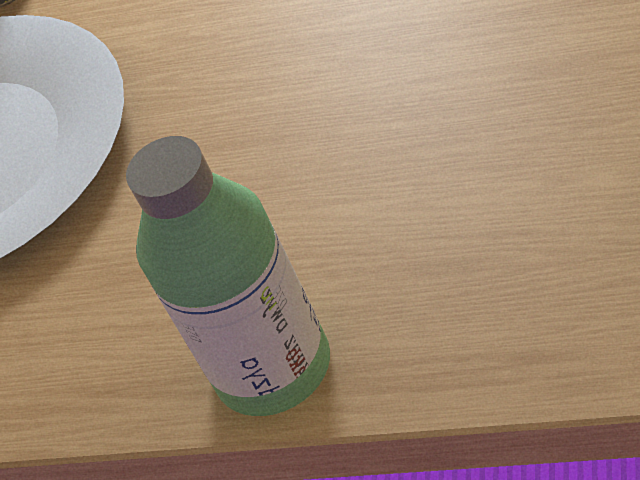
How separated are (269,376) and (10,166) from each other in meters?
0.23

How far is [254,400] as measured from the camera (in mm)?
663

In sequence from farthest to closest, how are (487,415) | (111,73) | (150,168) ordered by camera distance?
(111,73), (487,415), (150,168)

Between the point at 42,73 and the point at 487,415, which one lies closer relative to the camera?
the point at 487,415

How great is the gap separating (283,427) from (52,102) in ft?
0.85

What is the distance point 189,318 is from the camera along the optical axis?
24.52 inches

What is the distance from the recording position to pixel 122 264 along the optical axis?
75.1 cm

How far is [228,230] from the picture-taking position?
1.972 feet

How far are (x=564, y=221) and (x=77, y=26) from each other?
0.30 m

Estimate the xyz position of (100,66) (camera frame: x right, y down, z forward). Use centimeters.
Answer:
(-11.4, -9.0, 82.7)

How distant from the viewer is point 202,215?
1.954ft

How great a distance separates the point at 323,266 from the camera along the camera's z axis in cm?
71.5

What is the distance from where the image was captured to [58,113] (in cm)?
82.7

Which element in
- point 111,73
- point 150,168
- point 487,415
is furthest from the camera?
point 111,73

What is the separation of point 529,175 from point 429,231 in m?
0.05

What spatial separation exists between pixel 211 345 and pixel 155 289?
0.03m

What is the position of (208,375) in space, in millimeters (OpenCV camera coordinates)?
(-46, 56, 662)

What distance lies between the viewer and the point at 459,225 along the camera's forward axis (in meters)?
0.71

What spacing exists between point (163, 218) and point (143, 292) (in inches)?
5.87

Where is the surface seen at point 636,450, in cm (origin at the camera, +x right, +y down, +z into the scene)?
(12.7, 8.4, 63.6)

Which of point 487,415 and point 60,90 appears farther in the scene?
point 60,90

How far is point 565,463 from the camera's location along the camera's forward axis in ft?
4.45
